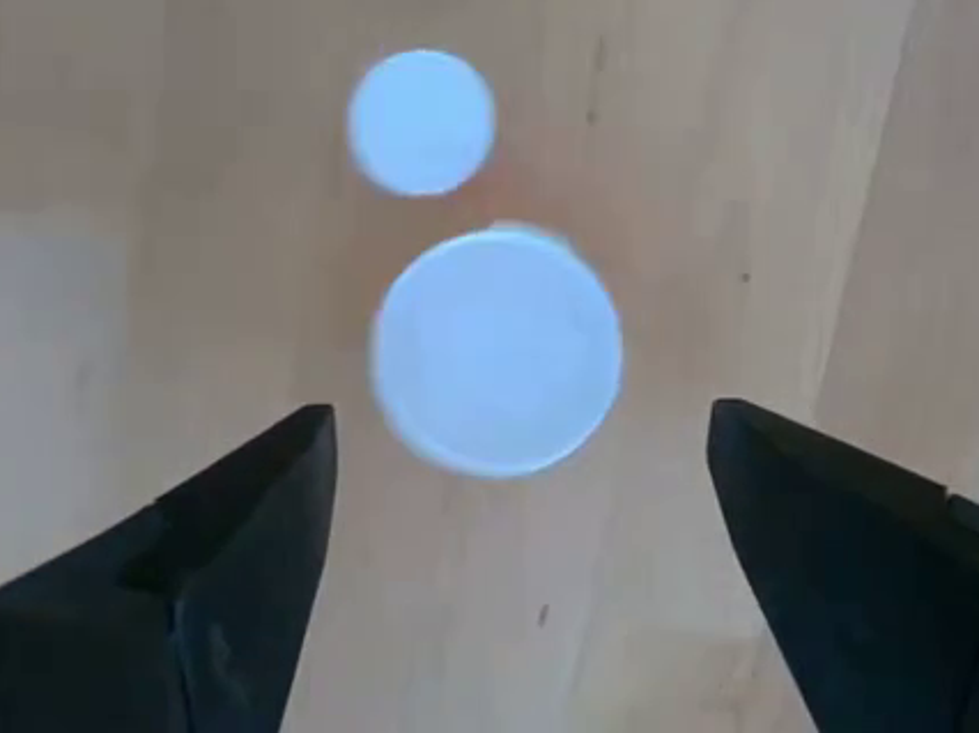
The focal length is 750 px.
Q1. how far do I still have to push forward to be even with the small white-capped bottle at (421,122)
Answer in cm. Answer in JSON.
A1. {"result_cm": 4.6}

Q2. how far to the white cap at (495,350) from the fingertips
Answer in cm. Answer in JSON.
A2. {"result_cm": 3.0}

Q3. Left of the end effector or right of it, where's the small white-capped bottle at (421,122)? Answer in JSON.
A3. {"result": "left"}

